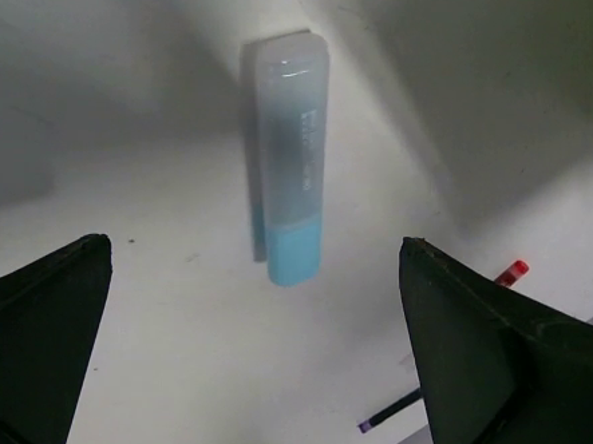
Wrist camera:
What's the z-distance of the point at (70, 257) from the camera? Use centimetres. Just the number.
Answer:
12.1
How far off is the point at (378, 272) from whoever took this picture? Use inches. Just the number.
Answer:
12.2
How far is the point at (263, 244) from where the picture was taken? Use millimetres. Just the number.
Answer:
235
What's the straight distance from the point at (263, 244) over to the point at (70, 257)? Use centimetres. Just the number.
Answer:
12.1
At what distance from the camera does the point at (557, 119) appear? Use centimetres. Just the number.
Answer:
26.7
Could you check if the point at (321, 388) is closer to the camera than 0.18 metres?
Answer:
No
